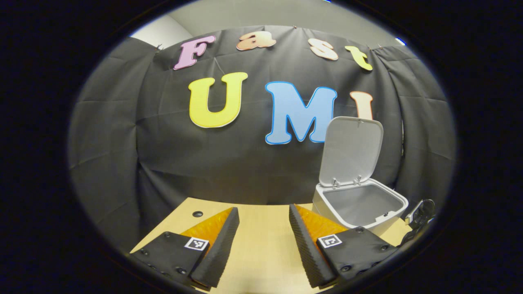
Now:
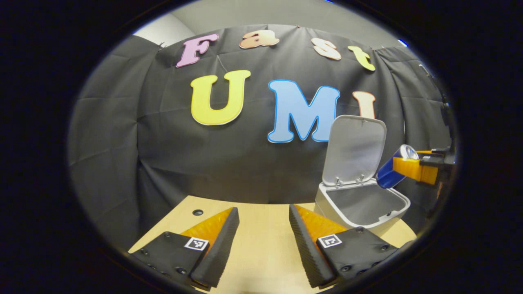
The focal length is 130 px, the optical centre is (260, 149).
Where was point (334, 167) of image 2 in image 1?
[330, 168]
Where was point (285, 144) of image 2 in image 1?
[283, 146]
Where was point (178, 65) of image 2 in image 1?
[175, 68]
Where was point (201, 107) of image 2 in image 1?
[199, 109]
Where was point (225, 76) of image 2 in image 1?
[223, 78]
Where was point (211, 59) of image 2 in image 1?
[209, 61]
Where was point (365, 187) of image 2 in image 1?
[362, 188]
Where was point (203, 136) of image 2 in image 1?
[201, 139]
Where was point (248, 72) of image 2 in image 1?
[245, 74]
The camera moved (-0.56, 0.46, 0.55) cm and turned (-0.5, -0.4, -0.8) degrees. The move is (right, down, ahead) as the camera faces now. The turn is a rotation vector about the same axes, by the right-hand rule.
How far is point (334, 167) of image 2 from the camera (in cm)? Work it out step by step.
Match in image 1: (330, 168)
Lens distortion: too large to triangulate
Depth ~ 31.0 cm
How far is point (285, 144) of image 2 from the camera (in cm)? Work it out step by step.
Match in image 1: (283, 146)
Lens distortion: small
Without the rotation = (283, 146) rotated by (0.5, 0.4, 0.8) degrees = (284, 145)
Parallax in x = 284 - 285 = -1 px, too small to triangulate
Depth ~ 63.5 cm
